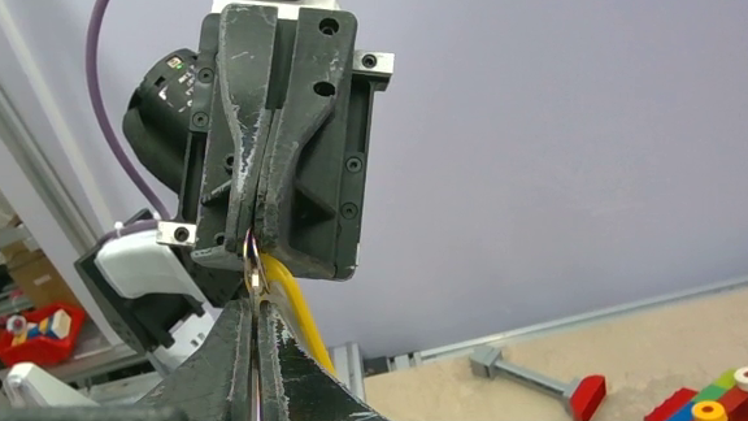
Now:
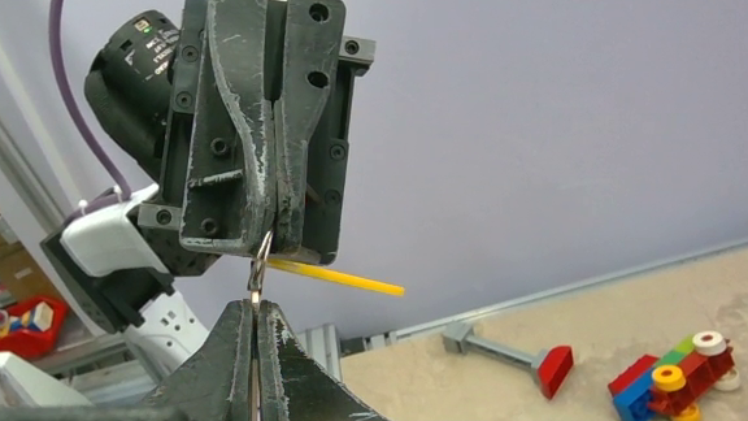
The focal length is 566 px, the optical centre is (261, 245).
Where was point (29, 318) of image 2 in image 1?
[47, 326]
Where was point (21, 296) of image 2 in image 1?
[39, 302]
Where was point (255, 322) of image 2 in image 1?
on the gripper
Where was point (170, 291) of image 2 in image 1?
[200, 313]
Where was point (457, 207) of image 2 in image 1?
[488, 229]
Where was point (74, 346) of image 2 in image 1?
[91, 354]
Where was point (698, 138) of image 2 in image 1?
[738, 166]
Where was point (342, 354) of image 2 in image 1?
[365, 373]
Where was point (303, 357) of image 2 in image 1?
on the gripper
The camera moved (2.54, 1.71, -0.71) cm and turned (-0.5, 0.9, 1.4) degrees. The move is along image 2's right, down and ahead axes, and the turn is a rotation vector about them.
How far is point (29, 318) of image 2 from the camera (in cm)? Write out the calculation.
Match in image 1: (47, 326)
Lens distortion: small
With the camera's turn undone = (47, 326) rotated by (0.5, -0.9, -1.4) degrees = (39, 327)
Disparity in x = 39 - 29 = 10 px
Pixels from centre = 39 - 261 = -222 px
Depth = (focal length * move right - pixels from centre * move ahead) / disparity = (566 * 2.54 - (-222) * (-0.71)) / 10 = (1437.64 - 157.62) / 10 = 1280.02 / 10 = 128.0 cm
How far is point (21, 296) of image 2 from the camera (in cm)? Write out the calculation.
Match in image 1: (39, 302)
Lens distortion: small
With the camera's turn undone = (39, 302) rotated by (0.5, -0.9, -1.4) degrees = (30, 303)
Disparity in x = 30 - 21 = 9 px, too small to triangulate
Depth: about 132.1 cm
